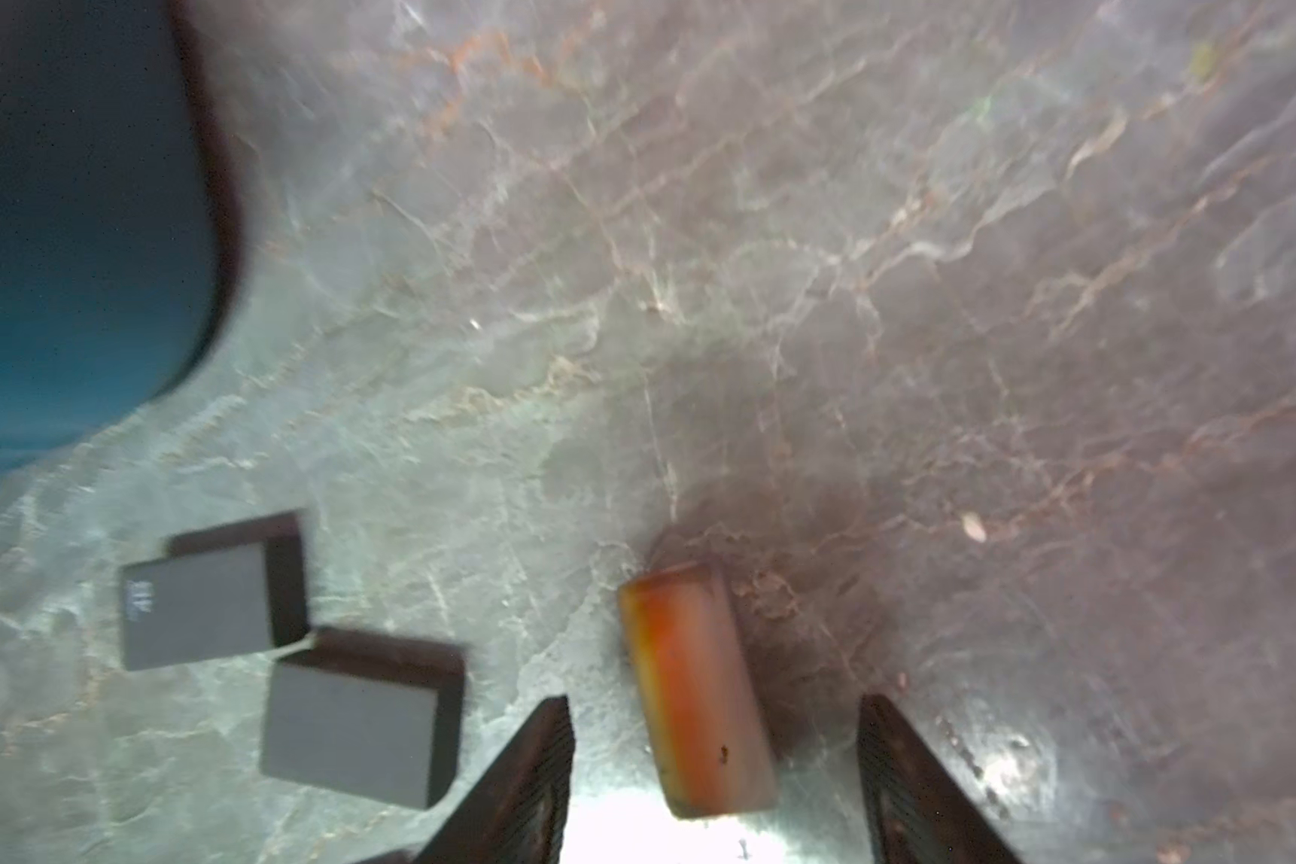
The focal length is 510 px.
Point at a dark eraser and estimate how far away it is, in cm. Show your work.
Location: (363, 719)
Edges: (266, 711), (459, 743)
Size in the image = √((459 − 266)² + (743 − 711)²) = 196 px
Actual size ≈ 4.6 cm
Distance = focal length × actual size / size in the image = 510 × 4.6 / 196 = 12.0 cm
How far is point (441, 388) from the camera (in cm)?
12.6
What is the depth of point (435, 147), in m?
0.13
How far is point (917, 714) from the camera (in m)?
0.10
